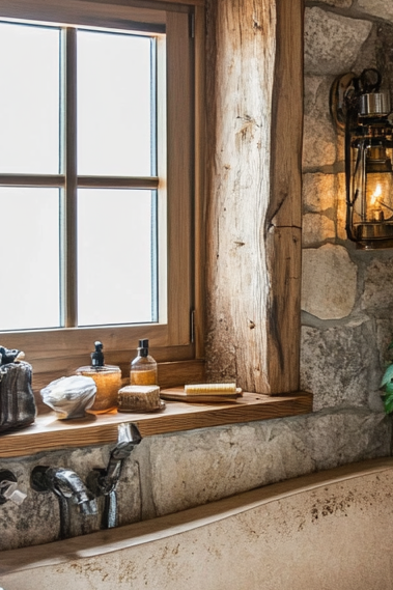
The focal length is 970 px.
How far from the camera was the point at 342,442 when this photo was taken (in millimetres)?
2638

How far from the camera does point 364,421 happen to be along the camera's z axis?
2.68 meters

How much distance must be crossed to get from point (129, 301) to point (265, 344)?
39cm

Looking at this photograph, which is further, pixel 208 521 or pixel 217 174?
pixel 217 174

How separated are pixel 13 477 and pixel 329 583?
0.86 m

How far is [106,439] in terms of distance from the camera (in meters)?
2.20

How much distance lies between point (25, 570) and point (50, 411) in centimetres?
49

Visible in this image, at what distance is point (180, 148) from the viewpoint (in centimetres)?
265

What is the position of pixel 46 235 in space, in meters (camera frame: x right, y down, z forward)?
(-0.37, -0.14, 2.46)

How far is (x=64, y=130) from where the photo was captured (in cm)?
247

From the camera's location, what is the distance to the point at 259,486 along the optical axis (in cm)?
249

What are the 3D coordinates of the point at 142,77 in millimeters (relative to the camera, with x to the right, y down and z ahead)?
(-139, -569, 2612)

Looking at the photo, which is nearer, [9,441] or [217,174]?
[9,441]

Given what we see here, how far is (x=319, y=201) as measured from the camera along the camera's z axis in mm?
2595

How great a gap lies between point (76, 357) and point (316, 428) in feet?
2.20

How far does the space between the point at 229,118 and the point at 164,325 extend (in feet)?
1.89

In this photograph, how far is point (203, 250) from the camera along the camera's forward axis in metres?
2.70

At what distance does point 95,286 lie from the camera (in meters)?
2.56

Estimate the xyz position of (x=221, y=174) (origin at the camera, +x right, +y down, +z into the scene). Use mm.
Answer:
(69, -321, 2641)

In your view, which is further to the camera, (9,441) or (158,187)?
(158,187)

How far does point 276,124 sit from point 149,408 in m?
0.79
